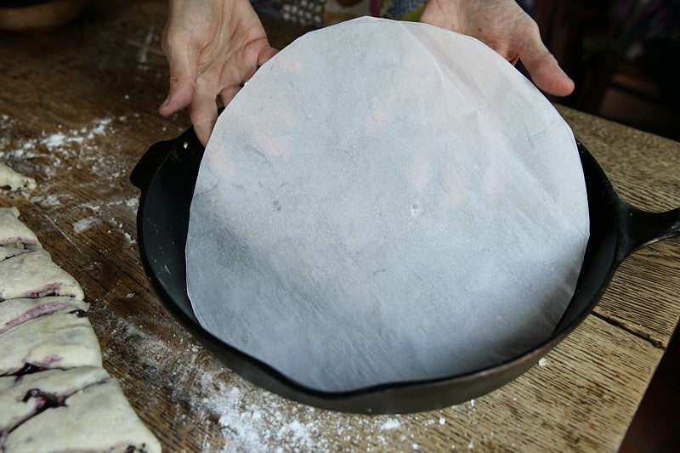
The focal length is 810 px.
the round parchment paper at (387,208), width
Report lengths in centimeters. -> 26.9 cm.
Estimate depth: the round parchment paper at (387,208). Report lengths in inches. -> 21.8 in.
